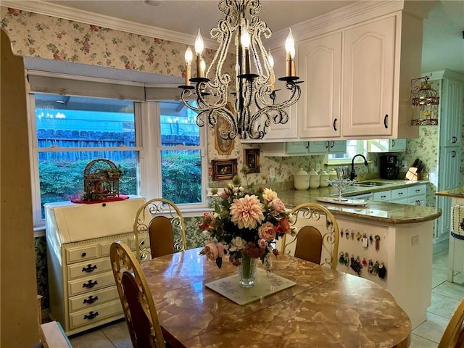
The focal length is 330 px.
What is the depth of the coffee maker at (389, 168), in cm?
500.8
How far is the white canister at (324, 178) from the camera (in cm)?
389.3
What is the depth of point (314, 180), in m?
3.805
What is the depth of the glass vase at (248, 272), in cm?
154.1
